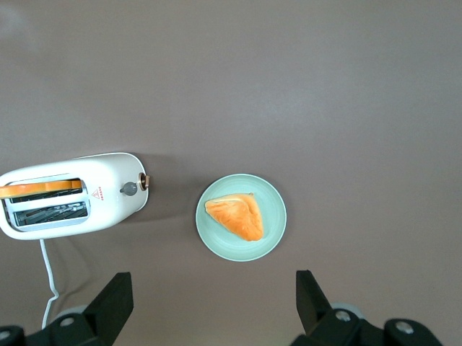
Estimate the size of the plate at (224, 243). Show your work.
True size ≈ 20.1 cm
Opposite edges: (195, 217), (286, 217)
Apparent size = 286 - 195 = 91 px
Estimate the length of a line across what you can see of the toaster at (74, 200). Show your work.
True size ≈ 12.8 cm
Opposite edges: (67, 160), (80, 233)
Apparent size = √((80 - 67)² + (233 - 160)²) = 74 px
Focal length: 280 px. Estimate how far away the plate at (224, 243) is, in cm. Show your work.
Distance from the camera = focal length × true size / apparent size = 280 × 20.1 / 91 = 61.8 cm
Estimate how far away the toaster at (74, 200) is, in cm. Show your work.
Distance from the camera = focal length × true size / apparent size = 280 × 12.8 / 74 = 48.4 cm
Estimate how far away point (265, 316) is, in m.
0.66
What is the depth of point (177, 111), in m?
0.61
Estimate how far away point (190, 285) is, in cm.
65.6
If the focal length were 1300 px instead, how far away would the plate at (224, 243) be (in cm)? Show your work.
Distance from the camera = focal length × true size / apparent size = 1300 × 20.1 / 91 = 287.1 cm
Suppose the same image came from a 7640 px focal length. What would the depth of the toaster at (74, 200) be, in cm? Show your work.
Distance from the camera = focal length × true size / apparent size = 7640 × 12.8 / 74 = 1321.5 cm
